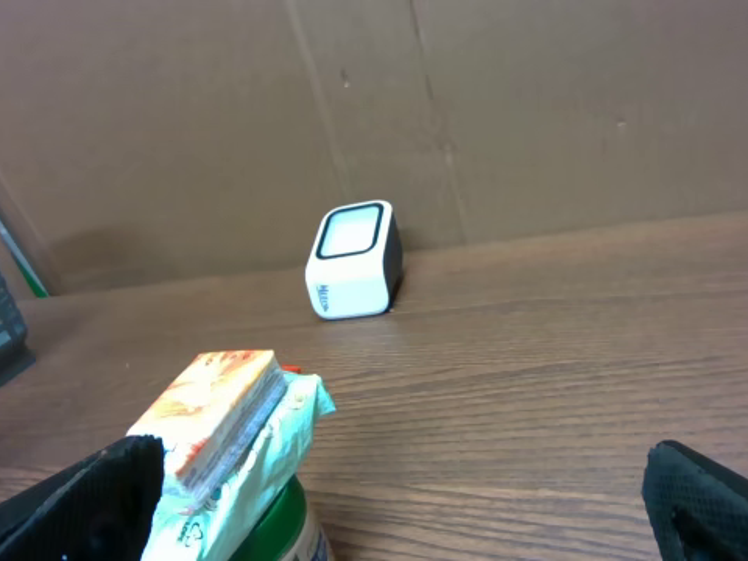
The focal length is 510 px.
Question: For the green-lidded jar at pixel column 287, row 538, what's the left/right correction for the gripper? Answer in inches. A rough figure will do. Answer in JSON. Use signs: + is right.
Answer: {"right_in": -2}

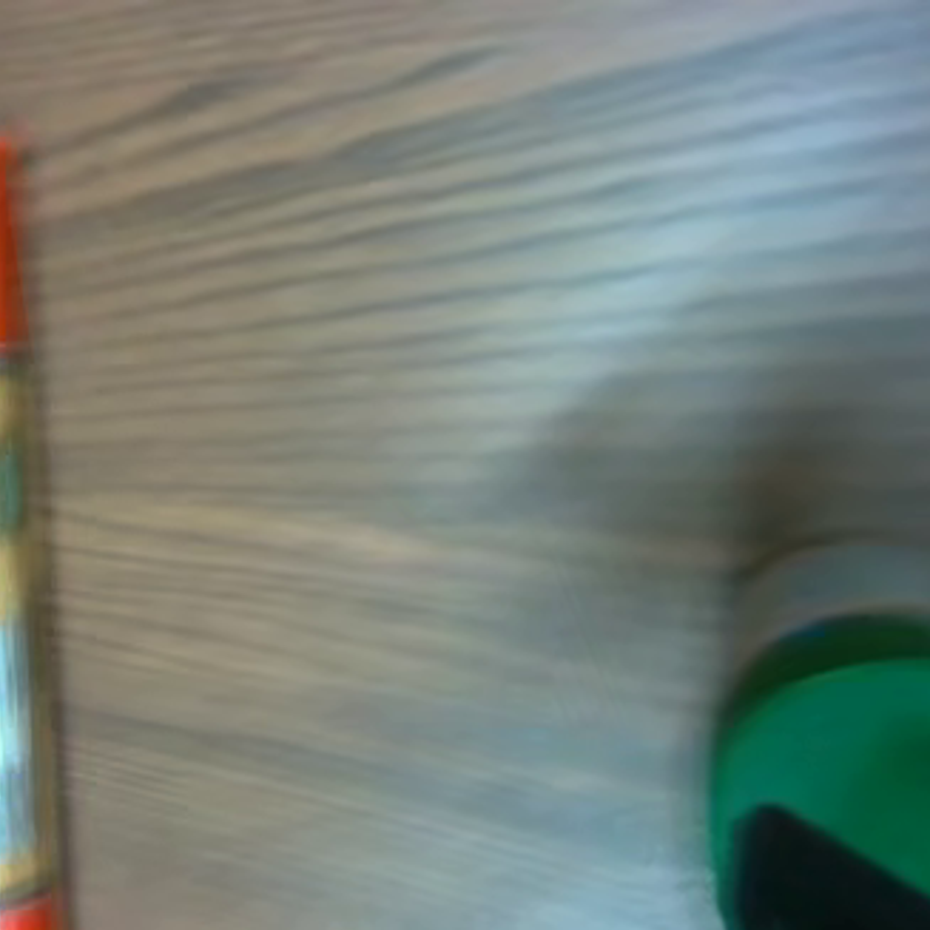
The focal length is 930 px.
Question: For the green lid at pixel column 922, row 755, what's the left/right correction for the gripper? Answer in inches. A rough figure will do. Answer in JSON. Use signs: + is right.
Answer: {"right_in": 3}

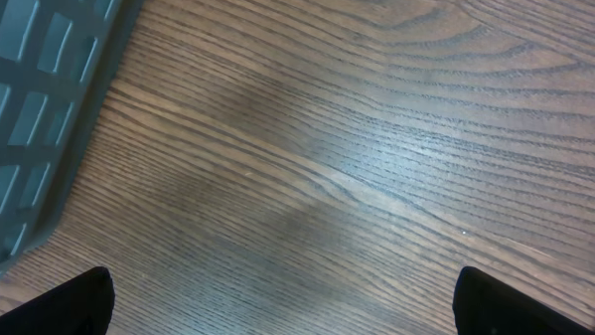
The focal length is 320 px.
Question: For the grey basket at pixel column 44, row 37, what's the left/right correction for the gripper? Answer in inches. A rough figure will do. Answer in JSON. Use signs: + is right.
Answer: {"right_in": -4}

